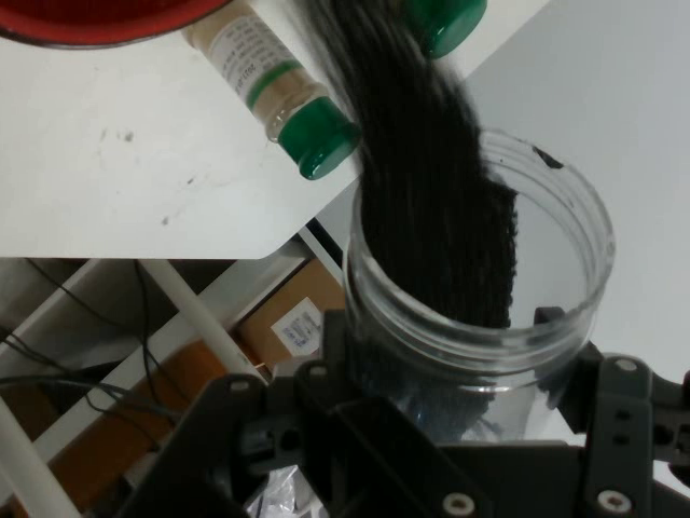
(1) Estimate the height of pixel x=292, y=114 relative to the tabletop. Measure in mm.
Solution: 78
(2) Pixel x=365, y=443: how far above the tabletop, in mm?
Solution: 205
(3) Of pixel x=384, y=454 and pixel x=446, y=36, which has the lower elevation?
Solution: pixel x=446, y=36
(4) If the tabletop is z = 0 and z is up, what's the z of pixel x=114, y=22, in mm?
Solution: 58
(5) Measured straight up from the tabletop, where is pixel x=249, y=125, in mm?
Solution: 0
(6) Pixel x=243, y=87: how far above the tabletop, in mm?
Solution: 50
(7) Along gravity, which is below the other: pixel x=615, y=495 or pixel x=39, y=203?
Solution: pixel x=39, y=203
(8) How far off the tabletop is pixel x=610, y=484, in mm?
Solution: 233
